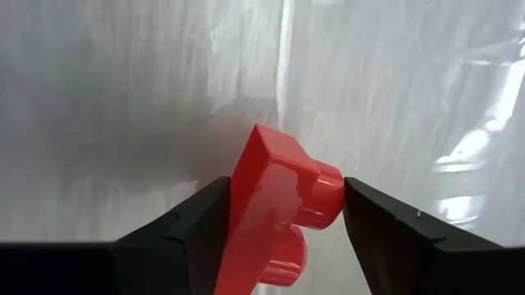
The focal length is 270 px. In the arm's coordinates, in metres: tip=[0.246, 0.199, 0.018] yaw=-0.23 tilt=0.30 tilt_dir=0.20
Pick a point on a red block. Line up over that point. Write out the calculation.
Red block: at (279, 204)
Going straight down, the gripper lands at: (287, 191)
Error right in the image ≈ -0.010 m
Error up in the image ≈ 0.004 m
Image right, in the arm's axes = (cos(yaw), sin(yaw)) = (cos(-0.23), sin(-0.23)) = (0.974, -0.228)
Image up, in the arm's axes = (-sin(yaw), cos(yaw)) = (0.228, 0.974)
Move = error right · image right + error up · image up = -0.010 · (0.974, -0.228) + 0.004 · (0.228, 0.974) = (-0.009, 0.006) m
Goal = tip + move = (0.246, 0.199) + (-0.009, 0.006) = (0.237, 0.205) m
Distance to move = √((-0.009)² + 0.006²) = 0.011 m
Lined up before moving (within 0.02 m)? 0.011 < 0.02, so yes
